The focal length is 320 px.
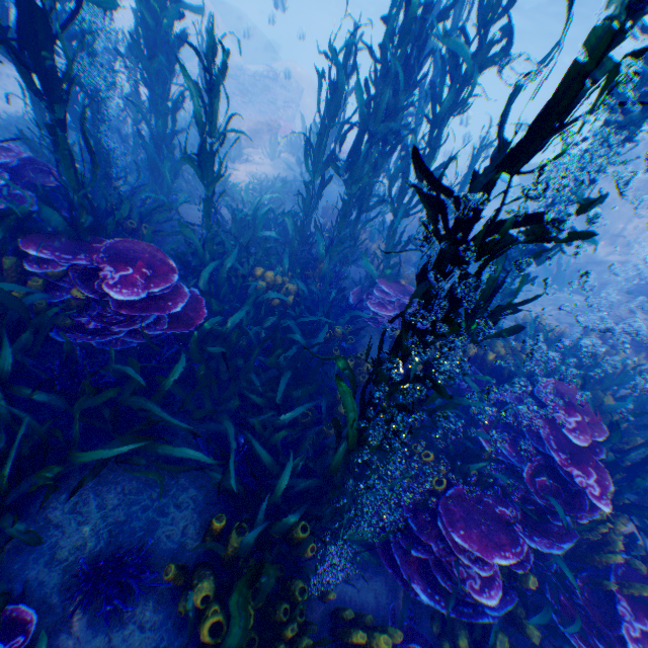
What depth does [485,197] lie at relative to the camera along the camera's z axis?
1.90 metres

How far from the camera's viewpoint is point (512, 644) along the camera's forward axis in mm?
3432

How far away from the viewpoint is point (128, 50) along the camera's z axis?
6516 millimetres

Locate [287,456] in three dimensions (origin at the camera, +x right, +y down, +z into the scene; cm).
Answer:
(-44, 159, 390)

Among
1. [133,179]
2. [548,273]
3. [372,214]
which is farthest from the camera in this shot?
[372,214]

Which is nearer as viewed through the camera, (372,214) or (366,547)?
(366,547)

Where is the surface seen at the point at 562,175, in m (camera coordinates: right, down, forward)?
(3.09, -1.92, 4.20)

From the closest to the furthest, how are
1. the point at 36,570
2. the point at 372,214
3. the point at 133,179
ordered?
the point at 36,570 → the point at 133,179 → the point at 372,214

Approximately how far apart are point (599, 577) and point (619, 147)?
511 cm

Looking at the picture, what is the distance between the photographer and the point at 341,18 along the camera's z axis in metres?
56.5

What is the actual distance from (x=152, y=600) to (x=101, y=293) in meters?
2.97

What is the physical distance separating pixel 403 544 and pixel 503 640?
1.21 metres

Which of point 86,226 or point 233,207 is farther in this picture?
point 233,207

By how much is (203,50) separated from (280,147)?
21.0ft

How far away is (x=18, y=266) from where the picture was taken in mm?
3387

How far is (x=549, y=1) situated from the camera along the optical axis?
79.5ft

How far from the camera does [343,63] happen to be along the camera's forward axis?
5.09 meters

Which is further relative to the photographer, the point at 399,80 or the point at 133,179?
the point at 133,179

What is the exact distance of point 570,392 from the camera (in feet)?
13.9

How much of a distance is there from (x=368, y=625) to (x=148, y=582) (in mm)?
2068

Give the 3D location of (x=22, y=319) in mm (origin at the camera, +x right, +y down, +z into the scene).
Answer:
(-2927, -44, 3148)

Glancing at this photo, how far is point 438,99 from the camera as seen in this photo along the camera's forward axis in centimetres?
500

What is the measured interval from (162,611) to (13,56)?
16.0 feet
